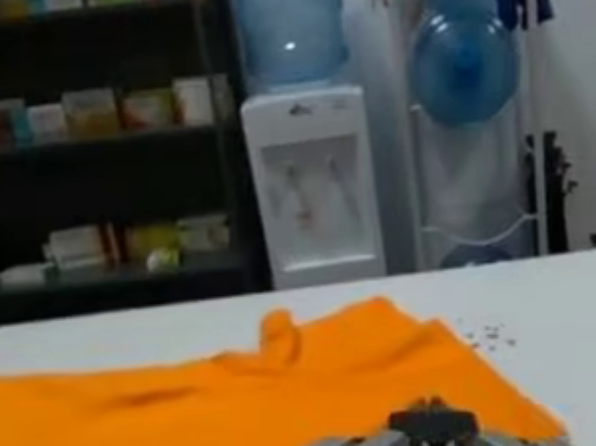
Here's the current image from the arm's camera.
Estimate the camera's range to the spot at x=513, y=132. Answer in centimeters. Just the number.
194
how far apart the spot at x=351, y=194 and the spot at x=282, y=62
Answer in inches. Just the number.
14
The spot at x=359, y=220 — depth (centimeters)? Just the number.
169
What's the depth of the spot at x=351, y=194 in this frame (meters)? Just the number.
1.67
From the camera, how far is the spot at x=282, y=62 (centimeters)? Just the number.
167
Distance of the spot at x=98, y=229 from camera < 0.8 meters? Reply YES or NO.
NO
